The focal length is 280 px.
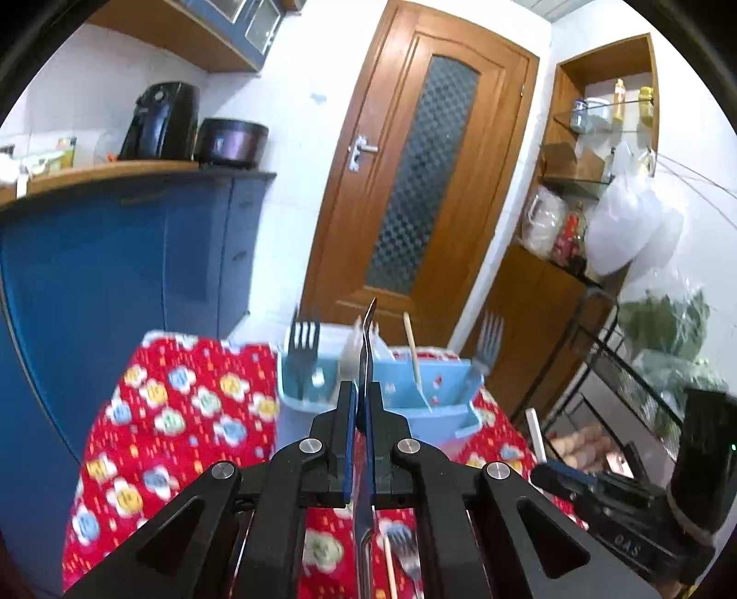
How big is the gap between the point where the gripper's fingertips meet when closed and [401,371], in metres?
0.130

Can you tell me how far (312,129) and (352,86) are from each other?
0.296 m

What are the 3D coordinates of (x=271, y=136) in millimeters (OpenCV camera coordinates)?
(-443, -865, 1125)

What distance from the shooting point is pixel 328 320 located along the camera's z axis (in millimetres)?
1532

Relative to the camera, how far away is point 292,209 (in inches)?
51.04

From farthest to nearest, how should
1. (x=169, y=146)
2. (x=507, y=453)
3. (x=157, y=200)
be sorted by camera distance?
(x=169, y=146), (x=157, y=200), (x=507, y=453)

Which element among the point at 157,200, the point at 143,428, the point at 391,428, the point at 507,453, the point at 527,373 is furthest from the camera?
the point at 527,373

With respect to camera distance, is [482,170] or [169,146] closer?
[169,146]

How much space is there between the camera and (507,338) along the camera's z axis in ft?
3.553

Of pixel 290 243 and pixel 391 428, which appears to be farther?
pixel 290 243

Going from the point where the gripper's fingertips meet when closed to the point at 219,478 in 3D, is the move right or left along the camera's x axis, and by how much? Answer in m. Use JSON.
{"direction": "left", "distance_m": 0.038}

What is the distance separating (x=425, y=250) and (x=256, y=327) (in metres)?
0.967

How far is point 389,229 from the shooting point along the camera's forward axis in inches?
52.55

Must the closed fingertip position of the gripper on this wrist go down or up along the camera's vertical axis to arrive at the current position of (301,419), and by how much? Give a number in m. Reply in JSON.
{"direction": "down", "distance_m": 0.033}

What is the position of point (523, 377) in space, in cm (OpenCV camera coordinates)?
(59.3, 22.8, 91.9)

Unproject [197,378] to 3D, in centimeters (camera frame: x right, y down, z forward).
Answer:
(-21.8, 8.3, 32.3)

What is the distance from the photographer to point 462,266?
140.6 cm

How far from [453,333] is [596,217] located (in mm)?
1108

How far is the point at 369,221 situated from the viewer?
1307 millimetres

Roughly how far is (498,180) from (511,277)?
511mm

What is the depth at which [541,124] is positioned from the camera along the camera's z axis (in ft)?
3.260

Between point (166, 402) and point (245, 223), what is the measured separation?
1.035 meters

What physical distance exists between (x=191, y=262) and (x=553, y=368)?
1205 mm

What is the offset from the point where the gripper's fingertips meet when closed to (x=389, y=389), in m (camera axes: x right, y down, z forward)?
(0.026, 0.035, 0.132)

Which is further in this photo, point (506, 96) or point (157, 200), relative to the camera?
point (506, 96)

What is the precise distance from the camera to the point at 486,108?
1032mm

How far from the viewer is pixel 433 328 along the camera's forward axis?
1564 mm
